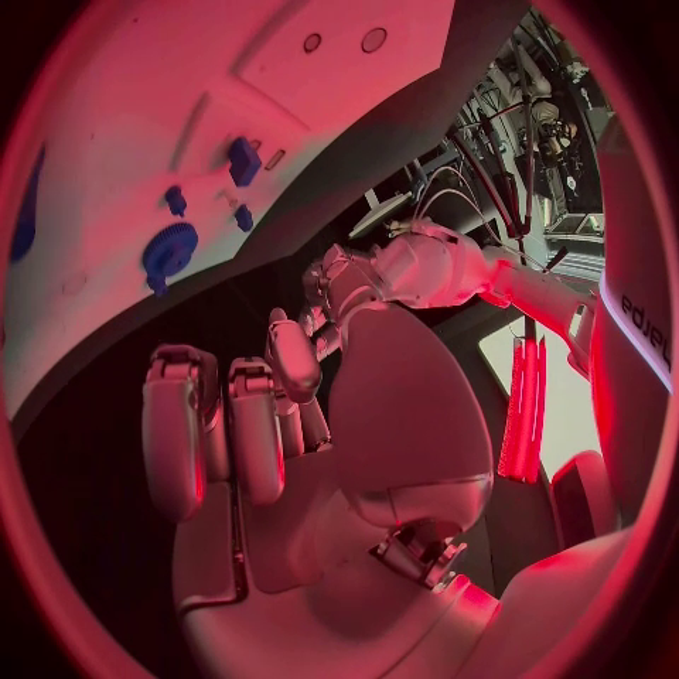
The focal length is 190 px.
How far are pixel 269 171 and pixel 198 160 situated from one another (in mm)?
93

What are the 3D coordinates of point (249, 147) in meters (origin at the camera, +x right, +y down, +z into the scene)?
(-0.059, -0.108, 0.102)

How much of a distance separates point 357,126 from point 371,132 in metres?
0.04

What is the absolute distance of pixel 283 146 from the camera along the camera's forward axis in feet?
0.48

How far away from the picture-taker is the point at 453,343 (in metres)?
2.38

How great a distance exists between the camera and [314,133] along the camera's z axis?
154 millimetres

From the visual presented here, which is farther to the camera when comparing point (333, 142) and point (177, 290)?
point (177, 290)

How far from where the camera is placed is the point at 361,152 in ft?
0.85

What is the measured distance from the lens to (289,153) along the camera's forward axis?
16.2 cm

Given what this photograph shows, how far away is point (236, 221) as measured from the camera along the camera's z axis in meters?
0.22

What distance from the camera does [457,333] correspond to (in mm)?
2441

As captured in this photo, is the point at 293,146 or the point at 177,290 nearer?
the point at 293,146

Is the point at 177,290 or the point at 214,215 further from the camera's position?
the point at 177,290

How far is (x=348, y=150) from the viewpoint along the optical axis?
234 mm

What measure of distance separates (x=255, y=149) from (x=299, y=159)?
75mm

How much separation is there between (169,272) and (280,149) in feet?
0.49

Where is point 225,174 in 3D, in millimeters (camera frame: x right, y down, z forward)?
(-93, -114, 126)

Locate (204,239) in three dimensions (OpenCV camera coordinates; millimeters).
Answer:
(-163, -100, 196)

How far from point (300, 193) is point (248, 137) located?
191 millimetres

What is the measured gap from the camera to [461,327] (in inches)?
96.26

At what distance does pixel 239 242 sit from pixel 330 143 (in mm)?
194
